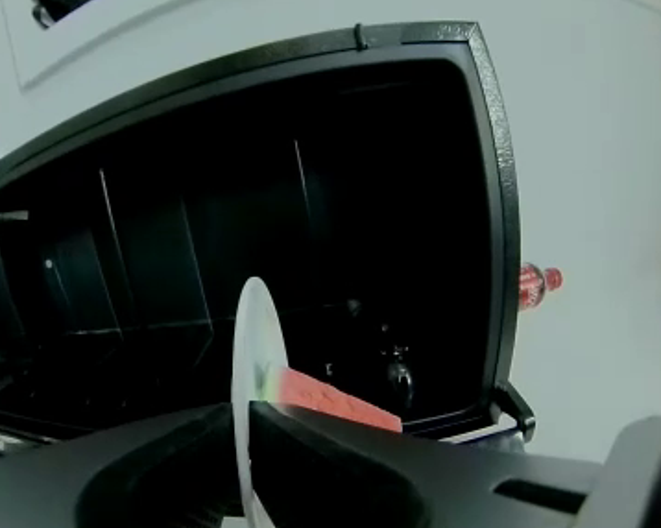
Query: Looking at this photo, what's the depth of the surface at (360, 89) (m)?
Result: 0.24 meters
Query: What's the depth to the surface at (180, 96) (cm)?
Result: 18 centimeters
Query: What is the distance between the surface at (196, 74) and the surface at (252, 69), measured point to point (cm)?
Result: 5 centimeters
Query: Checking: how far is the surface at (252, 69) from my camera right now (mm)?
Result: 188 millimeters
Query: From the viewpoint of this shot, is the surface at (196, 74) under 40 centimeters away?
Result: yep
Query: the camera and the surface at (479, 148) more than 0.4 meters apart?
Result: nope
